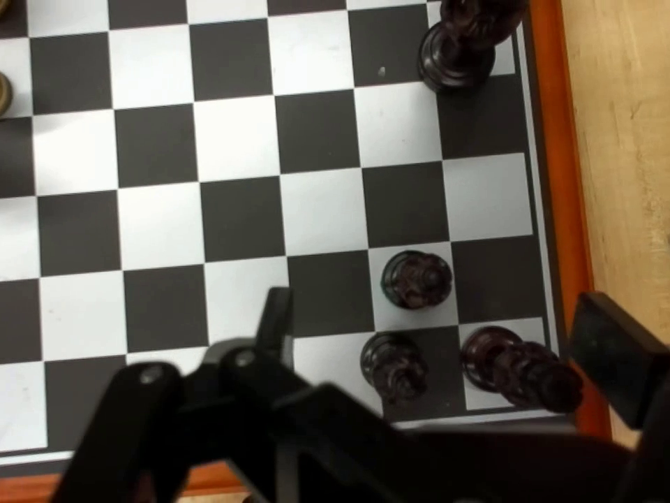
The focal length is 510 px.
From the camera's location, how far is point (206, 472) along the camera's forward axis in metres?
0.246

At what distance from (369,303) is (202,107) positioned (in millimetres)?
126

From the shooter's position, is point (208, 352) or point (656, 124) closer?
point (208, 352)

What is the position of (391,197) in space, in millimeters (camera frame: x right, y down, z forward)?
(27, -26, 249)

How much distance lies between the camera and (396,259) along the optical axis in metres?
0.239

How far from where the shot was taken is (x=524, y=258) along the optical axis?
246 millimetres

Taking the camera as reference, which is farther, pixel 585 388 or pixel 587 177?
pixel 587 177

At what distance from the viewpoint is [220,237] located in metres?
0.249

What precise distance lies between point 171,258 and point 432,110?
147 millimetres

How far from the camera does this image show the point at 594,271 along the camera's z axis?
0.868ft

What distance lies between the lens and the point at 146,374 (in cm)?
10.5

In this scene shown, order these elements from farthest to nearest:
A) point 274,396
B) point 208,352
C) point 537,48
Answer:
point 537,48
point 208,352
point 274,396

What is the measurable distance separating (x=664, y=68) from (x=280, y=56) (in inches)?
7.98

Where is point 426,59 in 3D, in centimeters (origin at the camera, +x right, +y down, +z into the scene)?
(4.4, -9.2, 24.5)

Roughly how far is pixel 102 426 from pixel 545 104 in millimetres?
241

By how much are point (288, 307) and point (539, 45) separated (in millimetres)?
200

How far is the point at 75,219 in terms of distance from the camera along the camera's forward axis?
0.251m

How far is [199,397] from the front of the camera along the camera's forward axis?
109mm

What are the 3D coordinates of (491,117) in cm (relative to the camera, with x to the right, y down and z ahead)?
(7.7, -6.6, 25.0)

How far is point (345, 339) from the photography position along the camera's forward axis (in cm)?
24.6

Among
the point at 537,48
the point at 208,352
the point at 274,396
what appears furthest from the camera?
the point at 537,48

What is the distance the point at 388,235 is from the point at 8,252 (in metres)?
0.184
